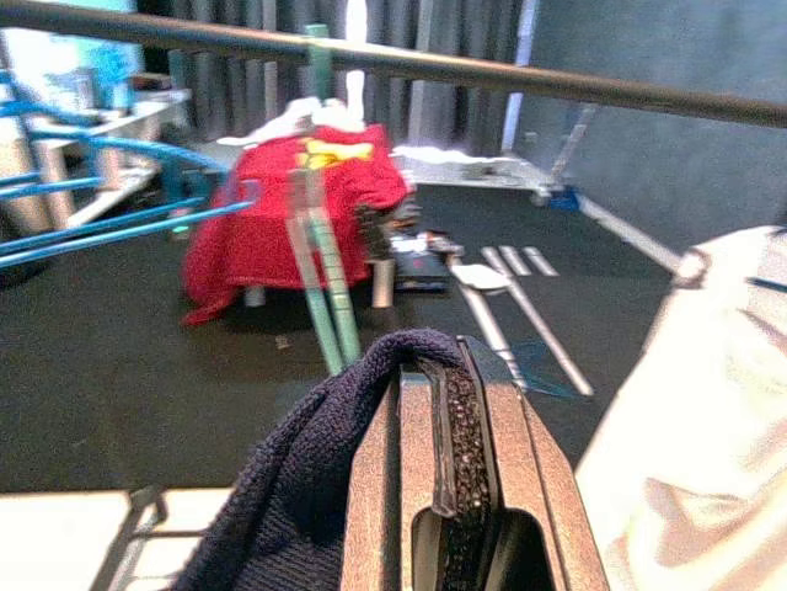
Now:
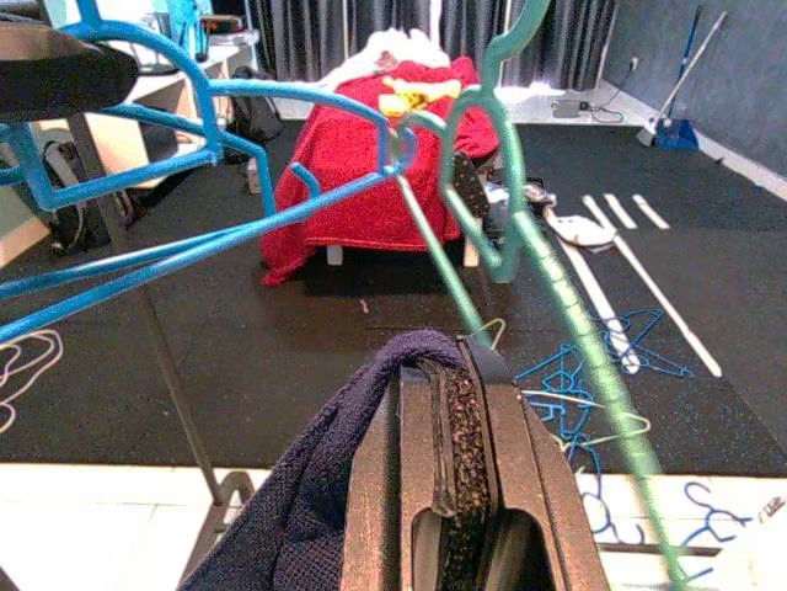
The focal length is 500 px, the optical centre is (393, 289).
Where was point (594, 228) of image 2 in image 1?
[492, 274]
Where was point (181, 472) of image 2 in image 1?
[97, 496]
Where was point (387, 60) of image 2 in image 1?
[307, 124]
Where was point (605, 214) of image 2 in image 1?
[501, 263]
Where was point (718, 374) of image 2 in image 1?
[588, 393]
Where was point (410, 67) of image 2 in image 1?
[326, 130]
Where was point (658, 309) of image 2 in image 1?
[543, 342]
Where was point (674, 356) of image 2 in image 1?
[553, 379]
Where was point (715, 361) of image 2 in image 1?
[586, 382]
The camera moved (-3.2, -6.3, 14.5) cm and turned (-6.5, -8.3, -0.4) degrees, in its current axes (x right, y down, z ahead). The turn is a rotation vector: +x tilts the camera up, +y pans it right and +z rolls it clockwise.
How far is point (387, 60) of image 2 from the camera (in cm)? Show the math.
Match in image 1: (307, 124)
Lens distortion: small
Without the rotation = (307, 124) rotated by (6.5, 8.3, 0.4) degrees = (380, 61)
Parallax in x = 380 - 387 = -7 px, too small to triangulate
Estimated depth ≈ 161.4 cm
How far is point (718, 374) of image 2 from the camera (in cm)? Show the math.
Match in image 1: (588, 393)
Lens distortion: small
Without the rotation = (588, 393) rotated by (6.5, 8.3, 0.4) degrees = (672, 342)
Parallax in x = 672 - 718 = -46 px
Pixels from centre = 672 - 393 = 279 px
Depth = (focal length · move right - pixels from centre · move ahead) / parallax = (500 · (-3.2) - 279 · 14.5) / (-46) = (-1600 - 4045.5) / (-46) = -5645.5 / (-46) = 122.7 cm
